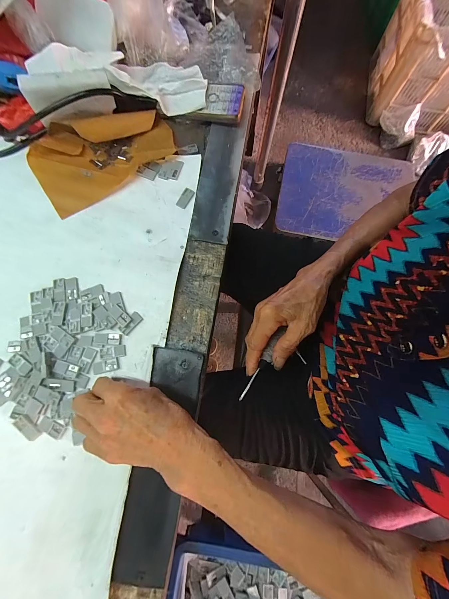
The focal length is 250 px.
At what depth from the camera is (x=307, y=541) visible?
7.68 inches

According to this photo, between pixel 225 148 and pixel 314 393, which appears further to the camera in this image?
pixel 225 148

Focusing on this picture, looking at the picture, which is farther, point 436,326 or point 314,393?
point 314,393

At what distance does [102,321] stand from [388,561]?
33.9 cm

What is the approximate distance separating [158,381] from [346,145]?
4.570 ft

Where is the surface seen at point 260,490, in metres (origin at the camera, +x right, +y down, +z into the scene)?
(0.029, 0.155, 0.205)

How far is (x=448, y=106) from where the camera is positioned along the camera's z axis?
107.6cm

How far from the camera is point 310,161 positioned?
3.360 ft

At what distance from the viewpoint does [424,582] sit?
0.169 meters

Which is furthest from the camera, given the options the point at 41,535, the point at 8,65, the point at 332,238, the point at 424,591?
the point at 332,238

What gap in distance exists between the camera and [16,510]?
0.254 m

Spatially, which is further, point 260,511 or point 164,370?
point 164,370

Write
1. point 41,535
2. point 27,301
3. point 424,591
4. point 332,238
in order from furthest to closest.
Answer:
point 332,238
point 27,301
point 41,535
point 424,591

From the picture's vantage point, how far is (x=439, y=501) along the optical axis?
167 mm

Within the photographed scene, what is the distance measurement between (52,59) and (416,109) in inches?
54.61

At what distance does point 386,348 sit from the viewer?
0.841 feet

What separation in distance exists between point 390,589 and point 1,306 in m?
0.454

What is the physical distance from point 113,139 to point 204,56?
0.186 m

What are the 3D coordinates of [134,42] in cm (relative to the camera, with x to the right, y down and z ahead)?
(-12.8, -36.8, 36.1)

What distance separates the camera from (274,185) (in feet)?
3.524

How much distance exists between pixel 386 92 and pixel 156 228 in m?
1.309

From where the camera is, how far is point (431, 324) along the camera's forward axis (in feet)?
0.700

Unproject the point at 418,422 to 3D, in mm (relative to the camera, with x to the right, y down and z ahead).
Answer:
(159, 101, 207)
